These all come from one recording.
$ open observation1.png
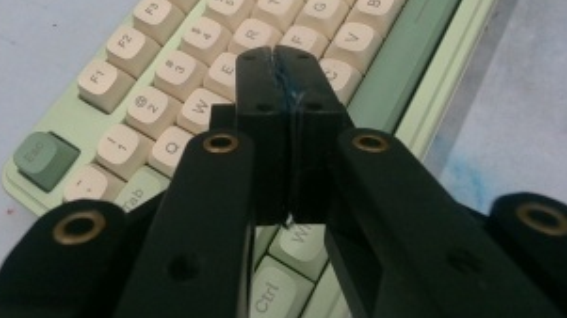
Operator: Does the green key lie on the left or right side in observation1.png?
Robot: Left.
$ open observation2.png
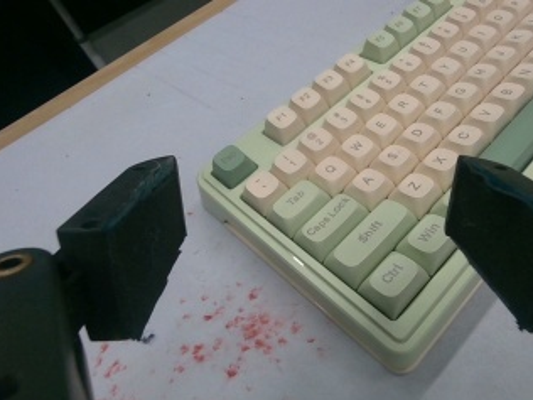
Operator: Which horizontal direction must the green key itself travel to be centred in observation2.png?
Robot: Left.
